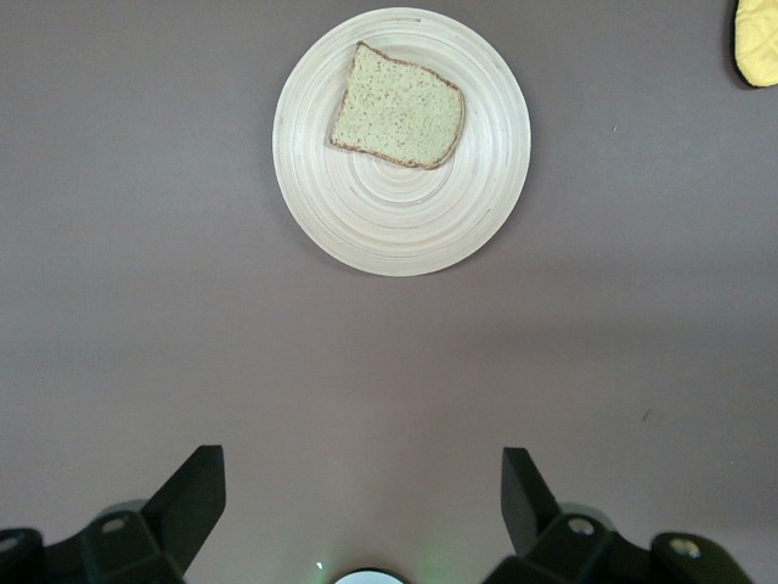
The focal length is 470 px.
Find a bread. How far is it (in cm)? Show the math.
Pixel: (401, 114)
Edge pixels: (344, 93), (460, 127)
Apparent size = sqrt((460 - 344)^2 + (127 - 93)^2) = 121 px
True size ≈ 14.2 cm
Depth = focal length * true size / apparent size = 470 * 14.2 / 121 = 55.2 cm
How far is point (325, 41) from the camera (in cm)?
53.8
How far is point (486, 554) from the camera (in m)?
0.682
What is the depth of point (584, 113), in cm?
57.1
